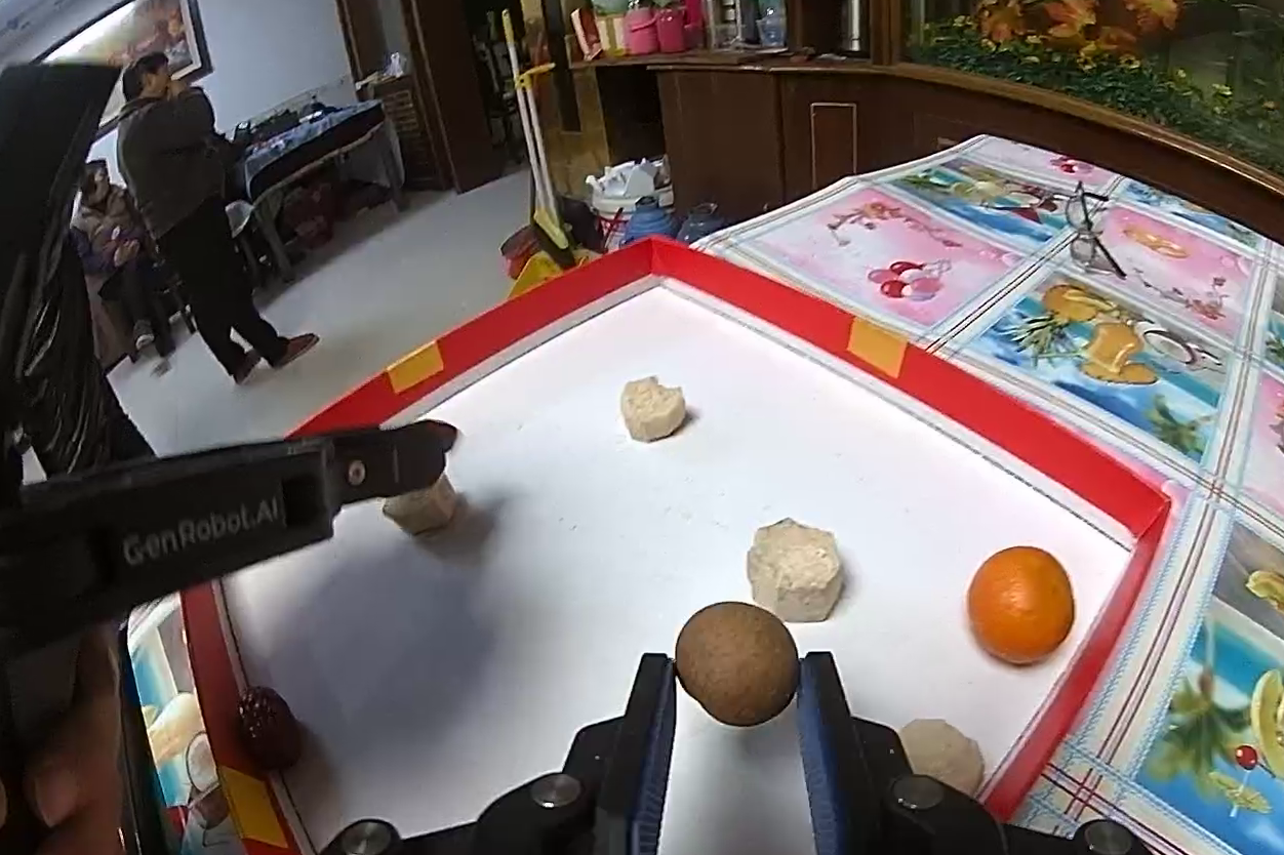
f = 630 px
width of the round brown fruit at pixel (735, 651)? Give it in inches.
1.0 in
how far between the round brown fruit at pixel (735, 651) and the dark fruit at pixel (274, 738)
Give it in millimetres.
135 mm
